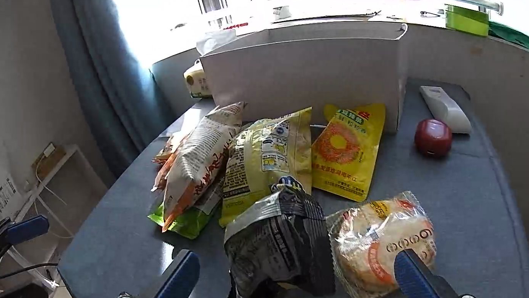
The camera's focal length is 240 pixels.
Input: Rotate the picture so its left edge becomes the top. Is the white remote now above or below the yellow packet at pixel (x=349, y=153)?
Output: Below.
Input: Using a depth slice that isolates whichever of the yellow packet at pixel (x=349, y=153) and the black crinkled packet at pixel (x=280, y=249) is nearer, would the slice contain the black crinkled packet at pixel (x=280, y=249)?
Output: Yes.
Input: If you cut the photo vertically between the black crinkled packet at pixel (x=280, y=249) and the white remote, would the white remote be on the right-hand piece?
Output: Yes.
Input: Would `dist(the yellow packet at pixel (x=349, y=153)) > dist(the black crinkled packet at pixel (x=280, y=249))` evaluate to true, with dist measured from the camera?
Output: Yes.
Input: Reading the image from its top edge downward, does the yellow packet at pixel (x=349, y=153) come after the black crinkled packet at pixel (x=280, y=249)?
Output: No.
